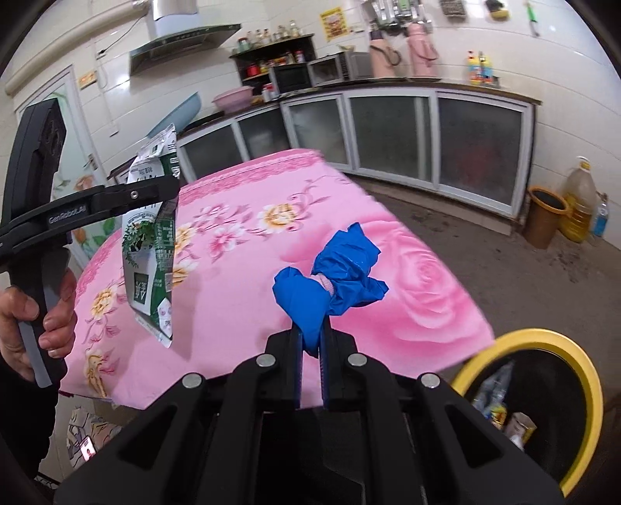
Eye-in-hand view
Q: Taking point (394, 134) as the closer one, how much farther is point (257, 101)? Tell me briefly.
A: Something like 0.617 metres.
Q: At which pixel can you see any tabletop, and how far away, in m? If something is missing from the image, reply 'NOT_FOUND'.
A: (241, 272), 0.341 metres
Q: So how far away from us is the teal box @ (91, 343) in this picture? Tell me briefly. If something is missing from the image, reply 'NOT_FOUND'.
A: NOT_FOUND
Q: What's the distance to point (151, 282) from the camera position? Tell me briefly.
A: Estimated at 0.162 metres.
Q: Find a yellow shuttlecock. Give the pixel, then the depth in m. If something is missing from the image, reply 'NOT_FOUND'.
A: NOT_FOUND
